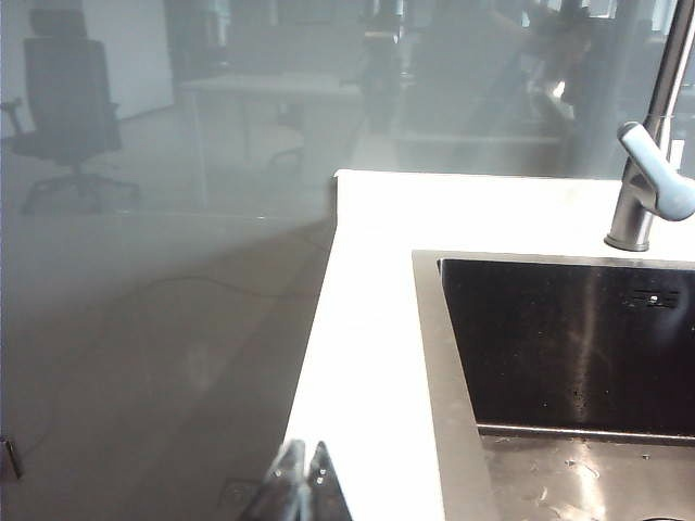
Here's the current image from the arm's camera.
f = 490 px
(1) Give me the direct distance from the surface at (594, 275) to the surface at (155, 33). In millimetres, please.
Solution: 551 mm
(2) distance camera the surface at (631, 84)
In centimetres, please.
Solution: 57.1 cm
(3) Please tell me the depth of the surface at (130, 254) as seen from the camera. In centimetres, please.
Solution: 67.6 cm
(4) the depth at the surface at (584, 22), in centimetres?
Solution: 54.8 cm
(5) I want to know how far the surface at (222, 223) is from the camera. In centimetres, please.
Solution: 65.5 cm
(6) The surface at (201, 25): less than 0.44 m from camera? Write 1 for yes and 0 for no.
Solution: 0
